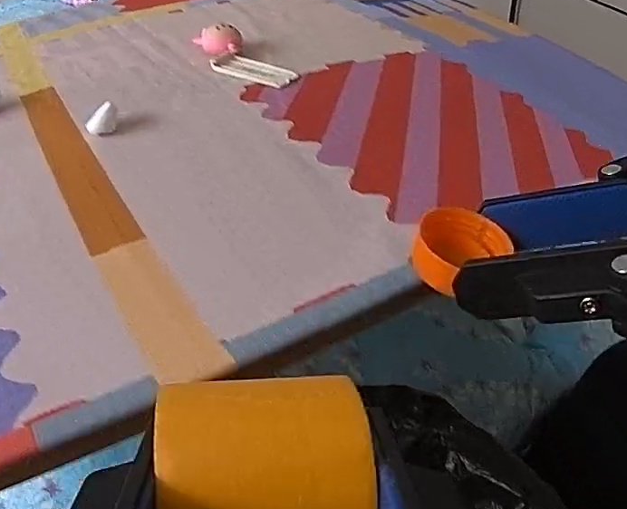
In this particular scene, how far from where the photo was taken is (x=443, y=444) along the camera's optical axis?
0.285 meters

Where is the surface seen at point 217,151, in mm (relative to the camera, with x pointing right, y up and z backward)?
(-50, 54, -286)

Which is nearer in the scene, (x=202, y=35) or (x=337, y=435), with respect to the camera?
(x=337, y=435)

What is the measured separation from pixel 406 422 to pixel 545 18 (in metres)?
1.922

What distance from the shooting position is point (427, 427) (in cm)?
29.0

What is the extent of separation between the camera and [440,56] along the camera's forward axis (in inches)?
16.37

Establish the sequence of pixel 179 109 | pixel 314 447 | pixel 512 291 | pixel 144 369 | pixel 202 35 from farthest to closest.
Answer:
pixel 202 35, pixel 179 109, pixel 144 369, pixel 512 291, pixel 314 447

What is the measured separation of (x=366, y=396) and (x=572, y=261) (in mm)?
187

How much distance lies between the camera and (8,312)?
0.632 ft

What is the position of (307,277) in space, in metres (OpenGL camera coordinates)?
(-0.002, -0.009, -0.216)

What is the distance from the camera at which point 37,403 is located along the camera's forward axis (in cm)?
16.3

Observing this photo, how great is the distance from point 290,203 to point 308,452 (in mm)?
169

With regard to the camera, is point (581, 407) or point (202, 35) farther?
point (581, 407)

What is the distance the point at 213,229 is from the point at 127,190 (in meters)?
0.055

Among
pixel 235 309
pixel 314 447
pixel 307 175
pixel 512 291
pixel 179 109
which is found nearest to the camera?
pixel 314 447

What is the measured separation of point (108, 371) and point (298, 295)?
2.97 inches

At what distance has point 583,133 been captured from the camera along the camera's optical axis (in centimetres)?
33.7

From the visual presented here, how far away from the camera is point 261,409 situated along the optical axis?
102 mm

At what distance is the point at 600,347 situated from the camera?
1.837ft

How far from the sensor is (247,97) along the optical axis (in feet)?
1.109

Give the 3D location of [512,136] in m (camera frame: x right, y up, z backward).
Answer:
(0.123, 0.073, -0.323)

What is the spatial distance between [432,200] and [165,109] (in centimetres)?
17.0

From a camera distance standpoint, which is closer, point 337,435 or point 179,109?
point 337,435
